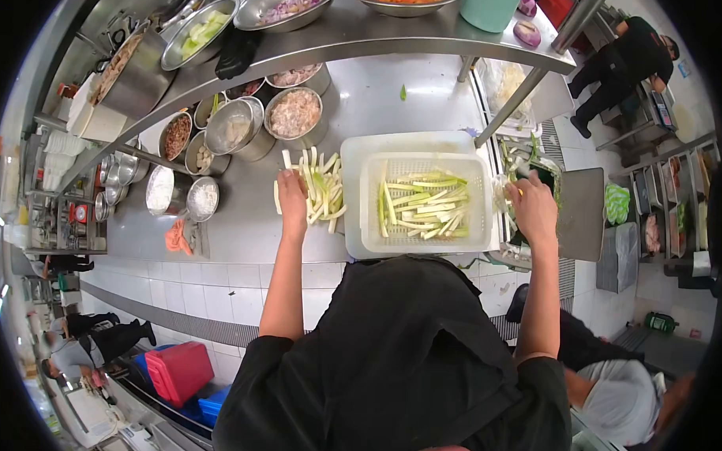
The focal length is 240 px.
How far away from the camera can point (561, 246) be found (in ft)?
2.398

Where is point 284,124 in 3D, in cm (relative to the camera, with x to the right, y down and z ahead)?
(-21.9, -28.8, 62.6)

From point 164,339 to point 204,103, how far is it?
103.34 inches

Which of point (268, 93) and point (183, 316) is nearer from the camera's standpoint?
point (268, 93)

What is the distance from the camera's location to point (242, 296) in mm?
1748

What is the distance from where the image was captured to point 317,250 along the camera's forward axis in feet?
2.333

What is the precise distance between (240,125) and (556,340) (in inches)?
37.48

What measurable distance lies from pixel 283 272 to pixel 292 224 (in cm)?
9.7

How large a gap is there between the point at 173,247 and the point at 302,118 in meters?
0.704

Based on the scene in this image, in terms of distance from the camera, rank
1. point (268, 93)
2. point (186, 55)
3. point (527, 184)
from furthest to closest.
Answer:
point (268, 93), point (527, 184), point (186, 55)

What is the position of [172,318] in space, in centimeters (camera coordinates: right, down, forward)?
(-204.6, 102.9, 189.6)

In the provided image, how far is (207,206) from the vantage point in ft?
2.480

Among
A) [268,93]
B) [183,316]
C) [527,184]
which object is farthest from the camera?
[183,316]

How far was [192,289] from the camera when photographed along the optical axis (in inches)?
72.00

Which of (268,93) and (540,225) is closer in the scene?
(540,225)

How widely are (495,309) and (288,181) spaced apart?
1.681 meters

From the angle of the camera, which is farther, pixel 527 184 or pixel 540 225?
pixel 527 184

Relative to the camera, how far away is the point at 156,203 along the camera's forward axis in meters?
0.707

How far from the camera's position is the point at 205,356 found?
1724 millimetres

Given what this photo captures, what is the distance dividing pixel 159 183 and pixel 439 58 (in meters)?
1.150

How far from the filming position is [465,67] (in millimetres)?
596

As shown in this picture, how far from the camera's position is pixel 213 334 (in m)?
1.793

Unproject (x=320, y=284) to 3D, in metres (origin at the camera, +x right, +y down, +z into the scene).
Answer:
(-0.268, 0.394, 1.581)
